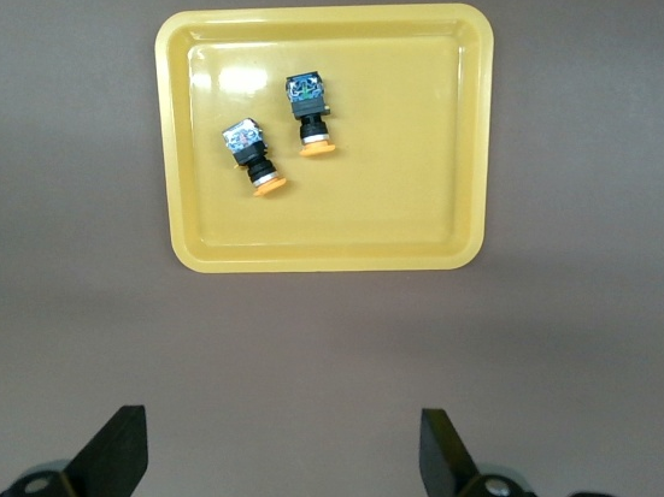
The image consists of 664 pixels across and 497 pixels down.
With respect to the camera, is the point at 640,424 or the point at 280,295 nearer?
the point at 280,295

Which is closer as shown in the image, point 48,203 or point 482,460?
point 48,203

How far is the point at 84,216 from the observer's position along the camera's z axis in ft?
1.694

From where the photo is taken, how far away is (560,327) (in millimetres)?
545

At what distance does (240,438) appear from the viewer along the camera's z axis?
575mm

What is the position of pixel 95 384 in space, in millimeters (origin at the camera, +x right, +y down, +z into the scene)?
(-290, 167, 560)

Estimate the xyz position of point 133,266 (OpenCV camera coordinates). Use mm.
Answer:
(-229, 21, 529)

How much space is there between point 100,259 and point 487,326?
1.488ft

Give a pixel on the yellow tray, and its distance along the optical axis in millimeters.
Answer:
(328, 255), 514 millimeters

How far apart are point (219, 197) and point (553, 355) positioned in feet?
1.403

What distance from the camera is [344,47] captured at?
48.1 cm

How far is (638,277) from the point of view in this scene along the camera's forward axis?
533 mm

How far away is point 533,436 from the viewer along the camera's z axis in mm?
574

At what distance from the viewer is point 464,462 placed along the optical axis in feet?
0.383

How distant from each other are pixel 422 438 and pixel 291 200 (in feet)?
1.290

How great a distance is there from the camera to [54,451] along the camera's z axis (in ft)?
1.900

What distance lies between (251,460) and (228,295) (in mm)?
218

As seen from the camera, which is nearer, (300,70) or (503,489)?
(503,489)
